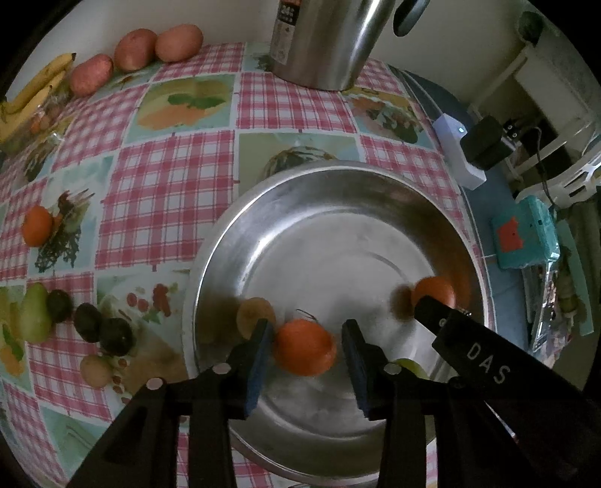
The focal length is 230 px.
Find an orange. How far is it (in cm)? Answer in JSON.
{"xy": [303, 346], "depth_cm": 10.6}
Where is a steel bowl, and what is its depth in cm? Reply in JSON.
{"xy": [334, 241], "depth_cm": 17.4}
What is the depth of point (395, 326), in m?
0.17
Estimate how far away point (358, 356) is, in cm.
8.7
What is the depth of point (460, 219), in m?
0.22
